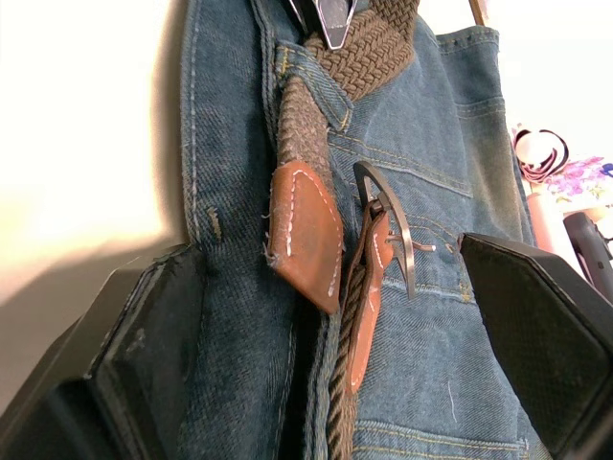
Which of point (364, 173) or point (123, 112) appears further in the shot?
point (364, 173)

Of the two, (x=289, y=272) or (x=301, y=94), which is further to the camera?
(x=301, y=94)

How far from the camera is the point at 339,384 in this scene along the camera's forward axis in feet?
0.286

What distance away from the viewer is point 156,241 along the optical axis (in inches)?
3.86

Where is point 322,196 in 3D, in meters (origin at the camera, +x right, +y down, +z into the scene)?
(0.004, -0.007, 0.098)

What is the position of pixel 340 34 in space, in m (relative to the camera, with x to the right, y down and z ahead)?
(0.011, -0.066, 0.130)

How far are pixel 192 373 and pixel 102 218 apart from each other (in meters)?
0.043

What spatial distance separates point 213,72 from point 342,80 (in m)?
0.055

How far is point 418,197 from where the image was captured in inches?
7.38

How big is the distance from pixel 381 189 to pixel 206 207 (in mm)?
55

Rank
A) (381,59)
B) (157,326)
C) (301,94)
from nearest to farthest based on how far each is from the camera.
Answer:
(157,326), (301,94), (381,59)

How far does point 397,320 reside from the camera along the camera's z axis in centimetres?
14.1

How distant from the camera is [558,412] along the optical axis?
0.212 ft

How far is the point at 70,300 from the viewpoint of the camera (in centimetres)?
8.2

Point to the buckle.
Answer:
[388,224]

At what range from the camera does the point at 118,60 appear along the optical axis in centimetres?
10.1

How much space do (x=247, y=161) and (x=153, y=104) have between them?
3.2 centimetres

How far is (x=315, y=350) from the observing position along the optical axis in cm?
9.4
